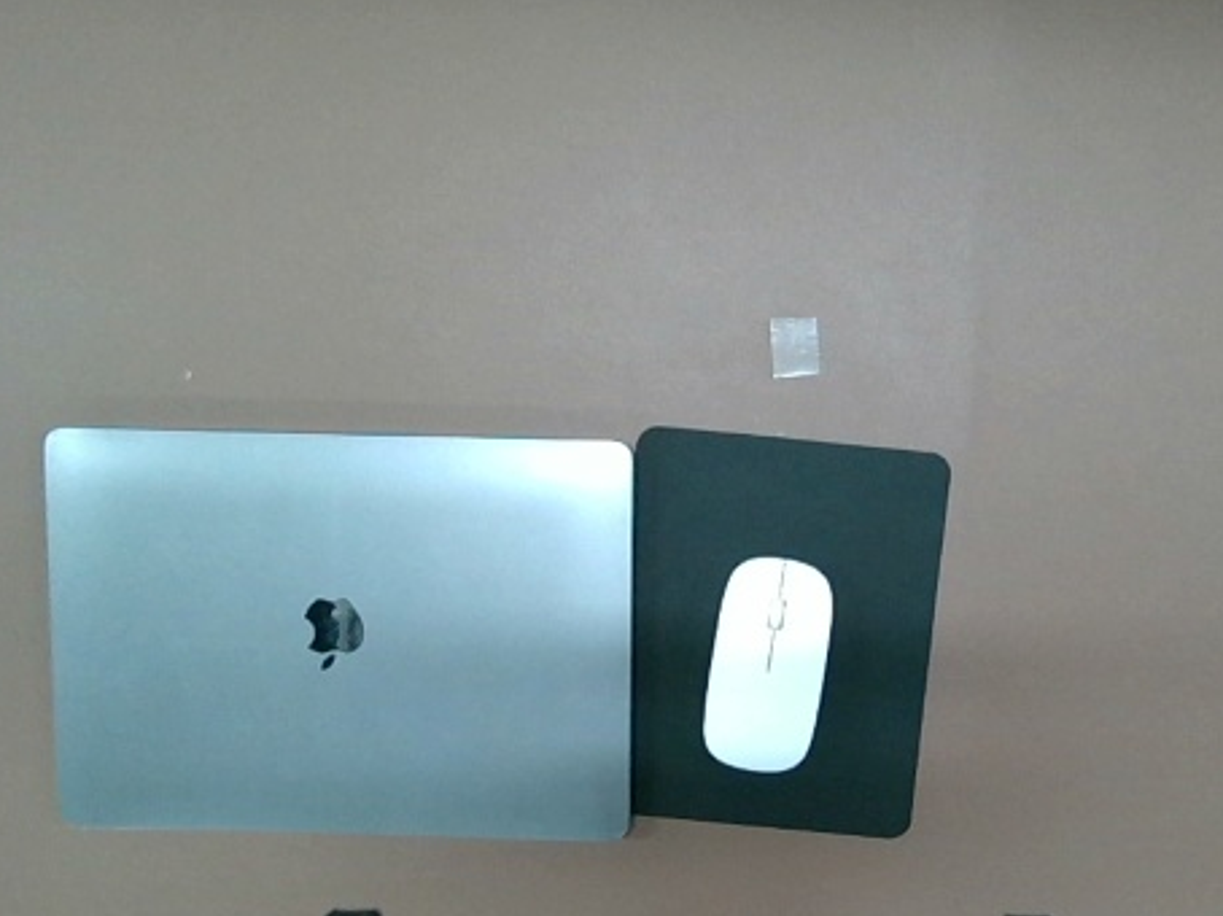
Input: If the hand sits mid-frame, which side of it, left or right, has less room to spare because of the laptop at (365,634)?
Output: left
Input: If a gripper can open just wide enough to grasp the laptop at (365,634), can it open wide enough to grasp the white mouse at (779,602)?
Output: yes
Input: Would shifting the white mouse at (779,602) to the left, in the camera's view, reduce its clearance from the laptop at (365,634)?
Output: yes
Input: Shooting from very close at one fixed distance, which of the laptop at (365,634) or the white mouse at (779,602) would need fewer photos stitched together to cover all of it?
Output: the white mouse
